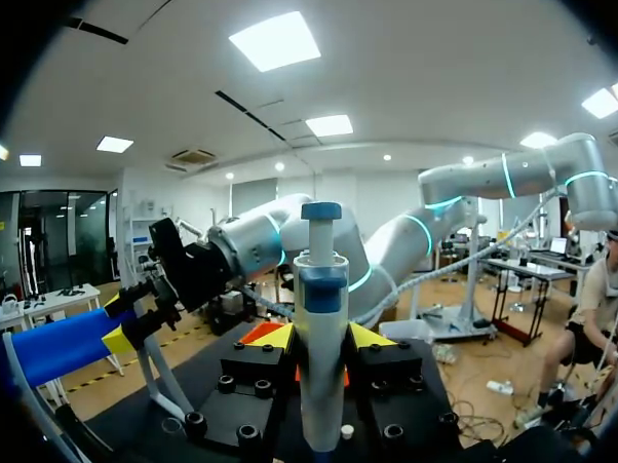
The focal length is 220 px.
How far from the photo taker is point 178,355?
1522 millimetres

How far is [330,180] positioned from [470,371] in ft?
15.980

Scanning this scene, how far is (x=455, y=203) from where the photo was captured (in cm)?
41.0

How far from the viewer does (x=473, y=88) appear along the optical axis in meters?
1.451

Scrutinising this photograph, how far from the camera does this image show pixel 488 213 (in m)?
4.153

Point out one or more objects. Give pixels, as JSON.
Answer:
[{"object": "pipette", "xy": [320, 346]}]

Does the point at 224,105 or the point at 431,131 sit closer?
the point at 224,105

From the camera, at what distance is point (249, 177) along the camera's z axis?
5619 mm

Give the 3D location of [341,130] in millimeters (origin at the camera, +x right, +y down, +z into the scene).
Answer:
(478, -1550, 3069)

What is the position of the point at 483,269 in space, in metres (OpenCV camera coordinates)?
(4.027, 0.827, 3.820)

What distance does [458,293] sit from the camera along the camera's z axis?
2.899 metres

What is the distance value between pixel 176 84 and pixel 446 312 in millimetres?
3813

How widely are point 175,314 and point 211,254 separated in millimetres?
89

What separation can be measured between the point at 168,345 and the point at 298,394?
2.072 metres

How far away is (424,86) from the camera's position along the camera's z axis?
5.645 feet

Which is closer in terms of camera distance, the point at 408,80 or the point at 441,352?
the point at 441,352

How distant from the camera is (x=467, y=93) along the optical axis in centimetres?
158.7

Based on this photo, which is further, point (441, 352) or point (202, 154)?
point (202, 154)
